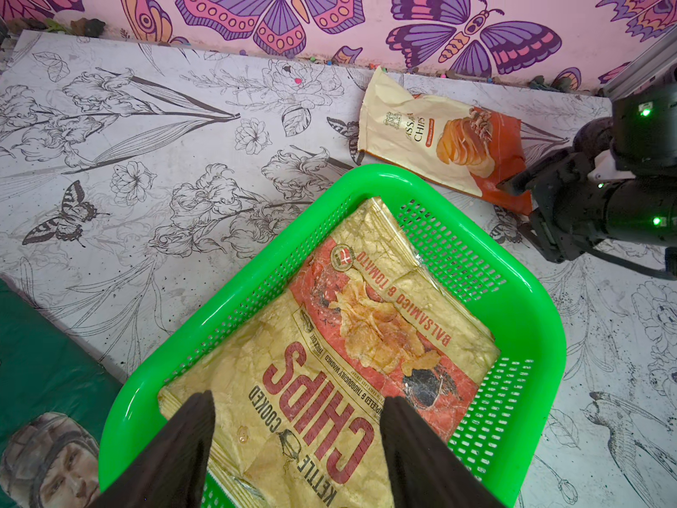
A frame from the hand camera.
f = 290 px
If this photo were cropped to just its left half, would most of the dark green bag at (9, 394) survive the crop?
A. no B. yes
B.
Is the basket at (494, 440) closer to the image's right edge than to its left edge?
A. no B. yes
B.
